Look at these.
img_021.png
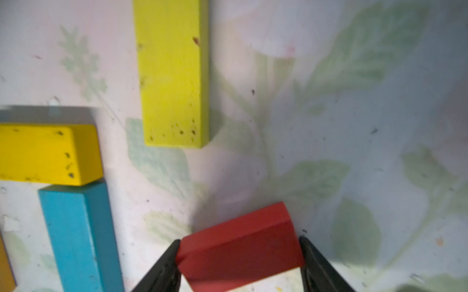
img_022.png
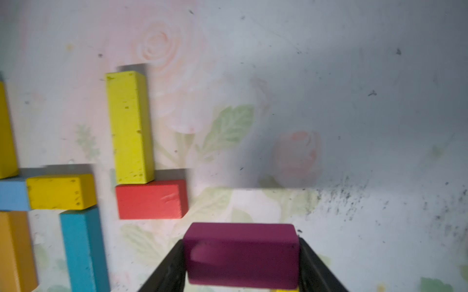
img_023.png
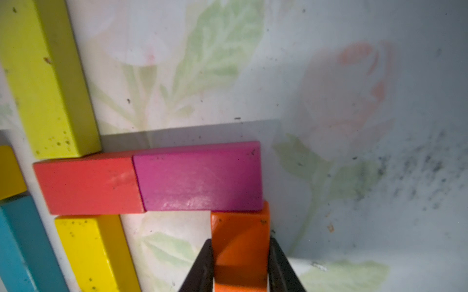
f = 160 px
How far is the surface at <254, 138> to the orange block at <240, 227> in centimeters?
~4.0 centimetres
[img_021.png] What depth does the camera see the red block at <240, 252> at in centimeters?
The red block at <240, 252> sits about 8.1 centimetres away.
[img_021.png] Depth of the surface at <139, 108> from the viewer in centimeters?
The camera is 9.0 centimetres from the surface at <139, 108>.
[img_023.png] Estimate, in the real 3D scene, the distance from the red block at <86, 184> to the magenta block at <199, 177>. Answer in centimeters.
approx 6.1 centimetres
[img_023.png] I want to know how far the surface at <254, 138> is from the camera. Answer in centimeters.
Looks like 8.2 centimetres.
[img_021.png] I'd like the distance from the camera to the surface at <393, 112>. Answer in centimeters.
Approximately 7.7 centimetres.
